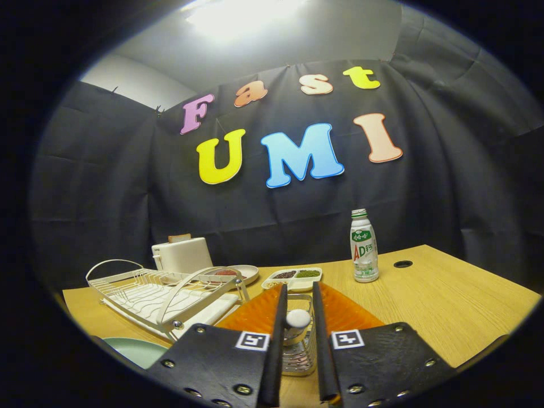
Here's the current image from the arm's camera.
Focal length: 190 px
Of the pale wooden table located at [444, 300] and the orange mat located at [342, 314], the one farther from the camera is the pale wooden table.
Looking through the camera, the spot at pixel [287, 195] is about seventy-eight centimetres away.
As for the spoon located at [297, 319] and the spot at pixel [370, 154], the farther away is the spot at pixel [370, 154].
